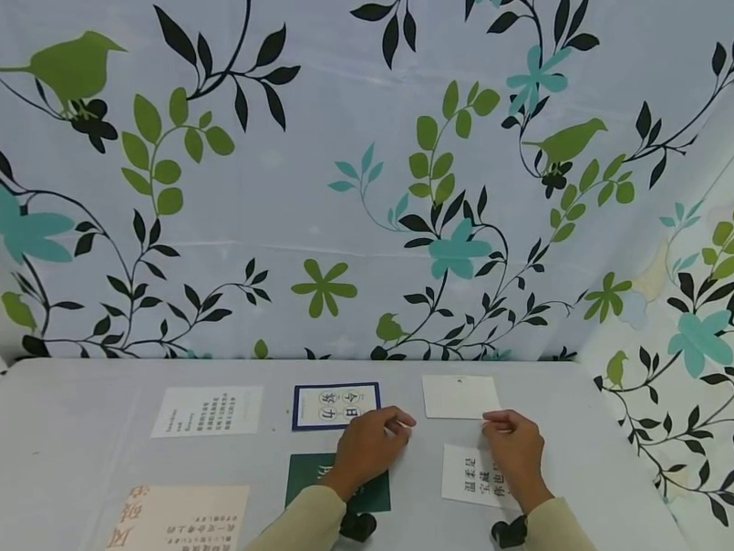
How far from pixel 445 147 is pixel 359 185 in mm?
128

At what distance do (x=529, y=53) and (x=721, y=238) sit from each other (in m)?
0.405

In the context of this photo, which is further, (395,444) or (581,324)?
(581,324)

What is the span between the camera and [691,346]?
61.4 cm

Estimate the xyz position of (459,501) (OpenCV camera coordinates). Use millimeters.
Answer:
(136, 368, 637)

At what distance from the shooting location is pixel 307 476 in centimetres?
65.1

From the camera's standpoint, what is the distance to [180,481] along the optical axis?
0.636 m

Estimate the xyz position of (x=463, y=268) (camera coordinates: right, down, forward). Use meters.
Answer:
(0.161, -0.013, 0.716)

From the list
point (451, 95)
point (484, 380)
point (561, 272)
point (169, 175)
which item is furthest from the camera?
point (484, 380)

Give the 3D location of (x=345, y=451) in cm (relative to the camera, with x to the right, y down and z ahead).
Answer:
(-2.7, 26.3, 60.7)

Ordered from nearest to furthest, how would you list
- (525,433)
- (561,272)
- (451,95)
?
(451,95) < (525,433) < (561,272)

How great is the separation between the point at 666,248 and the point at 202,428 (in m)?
0.800

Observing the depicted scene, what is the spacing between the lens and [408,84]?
508mm

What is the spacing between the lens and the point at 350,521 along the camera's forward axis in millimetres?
542

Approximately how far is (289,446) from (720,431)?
63.2 cm

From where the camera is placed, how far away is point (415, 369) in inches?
32.71

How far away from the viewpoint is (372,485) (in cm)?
64.8

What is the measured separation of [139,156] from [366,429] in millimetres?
481

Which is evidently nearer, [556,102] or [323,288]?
[556,102]

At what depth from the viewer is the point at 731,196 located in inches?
21.89

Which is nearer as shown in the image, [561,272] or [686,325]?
[686,325]

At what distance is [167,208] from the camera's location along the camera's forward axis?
606 mm

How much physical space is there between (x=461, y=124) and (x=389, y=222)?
0.587ft
